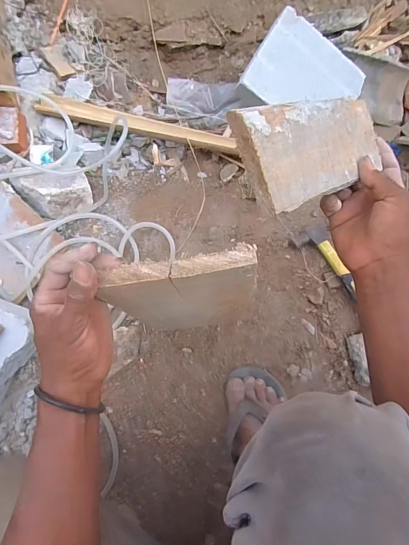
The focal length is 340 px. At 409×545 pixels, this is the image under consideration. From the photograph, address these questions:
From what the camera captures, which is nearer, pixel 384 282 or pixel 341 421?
pixel 341 421

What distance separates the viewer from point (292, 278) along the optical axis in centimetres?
64.1

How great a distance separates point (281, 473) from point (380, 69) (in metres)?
0.97

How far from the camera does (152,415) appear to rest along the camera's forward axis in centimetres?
60.2

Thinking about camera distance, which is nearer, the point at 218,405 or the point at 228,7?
the point at 218,405

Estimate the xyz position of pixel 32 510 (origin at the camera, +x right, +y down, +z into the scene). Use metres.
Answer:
(-0.138, 0.190, 0.273)

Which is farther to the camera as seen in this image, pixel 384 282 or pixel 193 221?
pixel 193 221

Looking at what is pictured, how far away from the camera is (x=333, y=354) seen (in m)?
0.59

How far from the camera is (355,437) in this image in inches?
7.60

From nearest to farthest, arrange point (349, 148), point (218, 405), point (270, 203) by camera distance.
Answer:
point (270, 203), point (349, 148), point (218, 405)

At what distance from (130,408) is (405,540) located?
0.51 m

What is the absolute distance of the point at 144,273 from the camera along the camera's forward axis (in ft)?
0.99

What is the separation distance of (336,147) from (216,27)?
71.5 centimetres

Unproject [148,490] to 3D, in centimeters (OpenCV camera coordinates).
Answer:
(-9.7, 37.6, 59.0)

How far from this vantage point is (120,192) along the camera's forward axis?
2.512 ft

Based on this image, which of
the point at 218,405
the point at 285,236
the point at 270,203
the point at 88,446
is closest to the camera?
the point at 270,203

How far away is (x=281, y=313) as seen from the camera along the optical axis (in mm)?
624

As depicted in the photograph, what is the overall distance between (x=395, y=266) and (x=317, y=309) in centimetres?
30.0

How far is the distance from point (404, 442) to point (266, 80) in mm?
751

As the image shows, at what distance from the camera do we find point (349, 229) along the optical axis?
1.208 feet

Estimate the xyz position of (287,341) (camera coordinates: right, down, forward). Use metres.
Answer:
(0.148, 0.124, 0.609)

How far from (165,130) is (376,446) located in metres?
0.79

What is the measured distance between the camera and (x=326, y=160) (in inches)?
12.70
